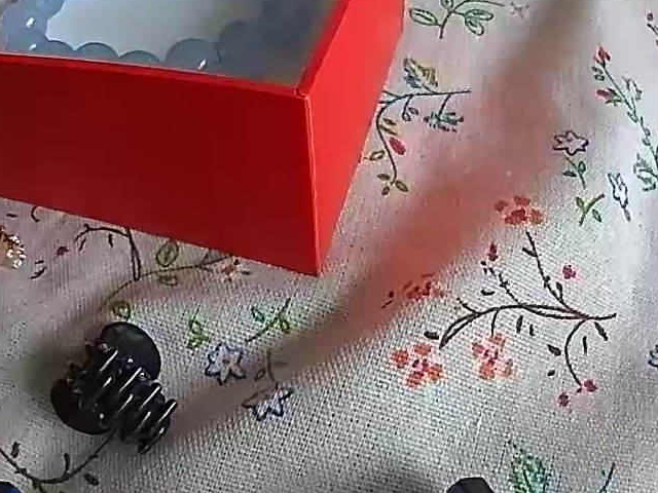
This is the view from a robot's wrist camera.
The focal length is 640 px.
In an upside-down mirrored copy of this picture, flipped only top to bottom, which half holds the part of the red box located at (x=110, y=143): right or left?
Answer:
left
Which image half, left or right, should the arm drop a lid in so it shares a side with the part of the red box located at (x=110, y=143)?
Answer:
left
